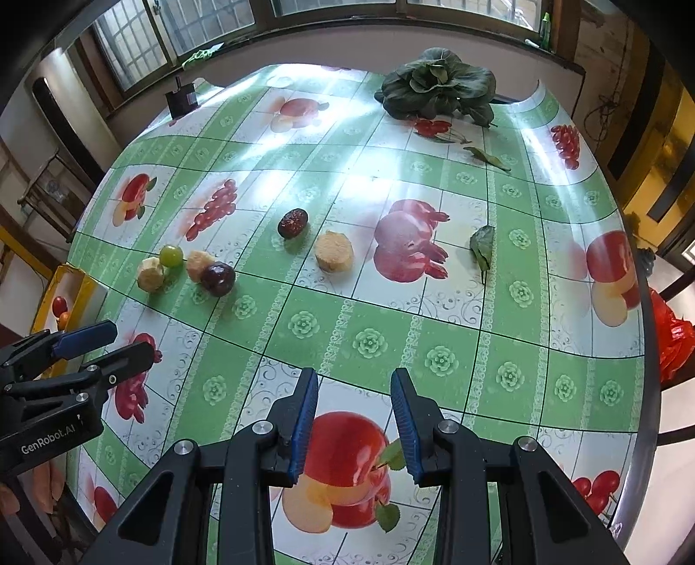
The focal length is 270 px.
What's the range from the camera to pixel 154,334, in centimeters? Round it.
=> 20 centimeters
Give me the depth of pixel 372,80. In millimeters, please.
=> 339 millimeters
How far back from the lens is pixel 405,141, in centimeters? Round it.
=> 27 centimeters
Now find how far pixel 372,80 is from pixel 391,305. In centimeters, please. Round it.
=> 42 centimeters
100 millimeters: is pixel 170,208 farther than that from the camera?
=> yes
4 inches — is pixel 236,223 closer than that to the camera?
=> no
